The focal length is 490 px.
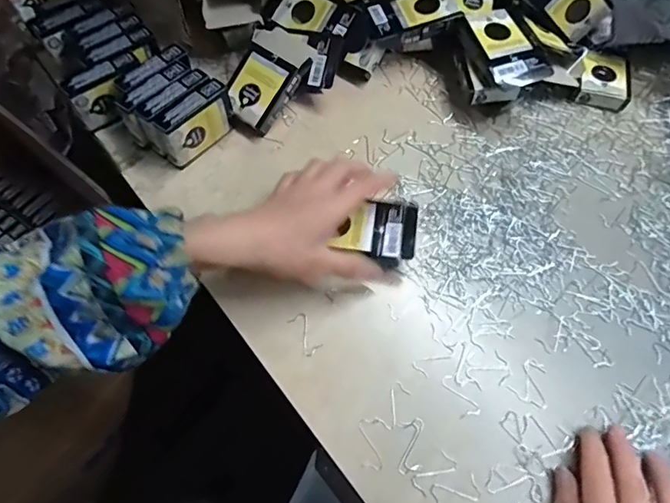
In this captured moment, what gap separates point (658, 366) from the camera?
15.79 inches

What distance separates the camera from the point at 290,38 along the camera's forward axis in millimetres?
492

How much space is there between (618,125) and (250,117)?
0.382m

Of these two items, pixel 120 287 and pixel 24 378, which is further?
pixel 24 378

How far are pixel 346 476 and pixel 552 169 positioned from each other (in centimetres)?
34.5

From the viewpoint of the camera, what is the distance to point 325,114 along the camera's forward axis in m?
0.511

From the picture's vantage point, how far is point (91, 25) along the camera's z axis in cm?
47.3

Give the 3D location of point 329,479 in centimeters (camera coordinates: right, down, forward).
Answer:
(-0.4, 17.0, 36.6)

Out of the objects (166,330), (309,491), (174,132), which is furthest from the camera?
(174,132)

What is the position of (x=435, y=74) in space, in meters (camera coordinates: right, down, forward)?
(0.111, -0.196, 0.535)

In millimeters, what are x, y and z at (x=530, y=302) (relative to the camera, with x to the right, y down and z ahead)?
(168, 43, 423)

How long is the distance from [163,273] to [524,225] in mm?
321

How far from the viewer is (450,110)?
0.515 m

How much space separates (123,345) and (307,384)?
0.139 m

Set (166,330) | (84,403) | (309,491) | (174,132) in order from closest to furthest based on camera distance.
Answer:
1. (166,330)
2. (309,491)
3. (174,132)
4. (84,403)

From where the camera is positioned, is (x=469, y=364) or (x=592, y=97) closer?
(x=469, y=364)

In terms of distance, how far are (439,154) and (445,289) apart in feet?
0.474

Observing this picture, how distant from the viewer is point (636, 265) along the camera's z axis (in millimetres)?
443

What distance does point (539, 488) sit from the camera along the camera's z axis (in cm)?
35.7

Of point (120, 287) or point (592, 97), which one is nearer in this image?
point (120, 287)

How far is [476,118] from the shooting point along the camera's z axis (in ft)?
1.678

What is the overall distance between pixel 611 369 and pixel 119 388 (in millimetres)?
524

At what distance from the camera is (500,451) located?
36.8 cm
